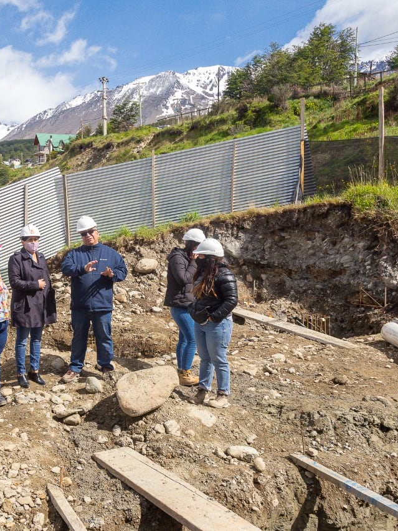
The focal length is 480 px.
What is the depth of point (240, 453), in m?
4.160
